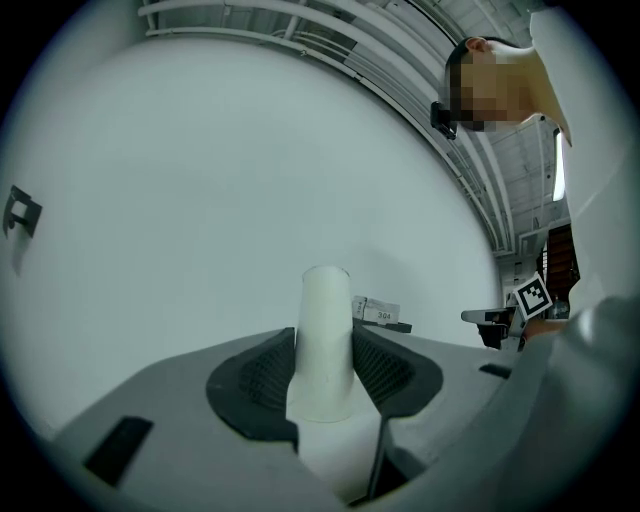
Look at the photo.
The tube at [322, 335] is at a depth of 4.1 in.
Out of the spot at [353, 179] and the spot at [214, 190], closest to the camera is the spot at [214, 190].
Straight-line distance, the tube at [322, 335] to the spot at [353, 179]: 18.5 in.
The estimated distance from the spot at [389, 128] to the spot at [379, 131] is 7.2 in.
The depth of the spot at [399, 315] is 17.0 in.
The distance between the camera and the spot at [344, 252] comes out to 15.0 in.
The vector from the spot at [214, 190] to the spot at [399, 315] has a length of 23.9 in.
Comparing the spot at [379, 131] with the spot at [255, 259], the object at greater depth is the spot at [379, 131].
